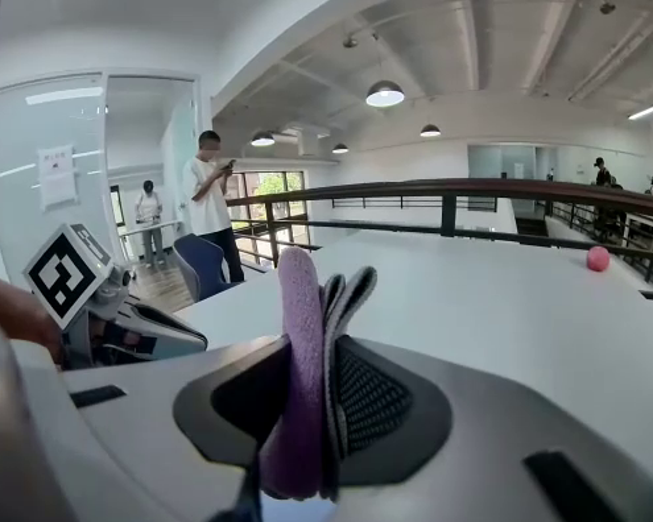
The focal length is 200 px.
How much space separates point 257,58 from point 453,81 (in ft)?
16.695

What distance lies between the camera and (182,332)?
0.577 feet

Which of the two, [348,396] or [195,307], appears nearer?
[348,396]

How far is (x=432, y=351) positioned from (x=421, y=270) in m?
0.286

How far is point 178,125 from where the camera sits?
173.4 cm

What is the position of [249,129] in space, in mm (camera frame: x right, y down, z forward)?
(-2042, -3470, 4404)

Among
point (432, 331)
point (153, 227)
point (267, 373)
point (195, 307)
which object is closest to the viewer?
point (267, 373)

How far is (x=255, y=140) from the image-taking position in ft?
12.027

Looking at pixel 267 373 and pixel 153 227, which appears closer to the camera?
pixel 267 373

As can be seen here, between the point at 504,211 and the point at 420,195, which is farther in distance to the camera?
the point at 504,211

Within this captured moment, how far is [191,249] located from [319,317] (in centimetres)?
122.4

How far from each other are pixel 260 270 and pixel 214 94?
2075 mm

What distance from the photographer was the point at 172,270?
2.999 m

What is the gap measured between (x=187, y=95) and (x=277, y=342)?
2.714m

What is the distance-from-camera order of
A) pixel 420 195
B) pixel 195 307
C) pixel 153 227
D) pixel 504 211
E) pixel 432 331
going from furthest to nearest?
pixel 504 211 > pixel 153 227 > pixel 420 195 > pixel 195 307 > pixel 432 331

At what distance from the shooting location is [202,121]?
5.171 feet

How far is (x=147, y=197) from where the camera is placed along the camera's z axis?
2.741 metres

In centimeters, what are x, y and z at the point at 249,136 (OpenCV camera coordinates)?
(-204.6, -330.1, 447.4)

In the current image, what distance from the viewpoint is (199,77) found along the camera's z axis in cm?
136.1

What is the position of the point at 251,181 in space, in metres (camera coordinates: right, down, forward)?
(-2.269, -2.378, 5.437)

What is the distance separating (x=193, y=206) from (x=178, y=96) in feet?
5.087

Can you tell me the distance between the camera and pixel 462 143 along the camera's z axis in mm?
4474

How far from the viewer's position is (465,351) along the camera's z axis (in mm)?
255
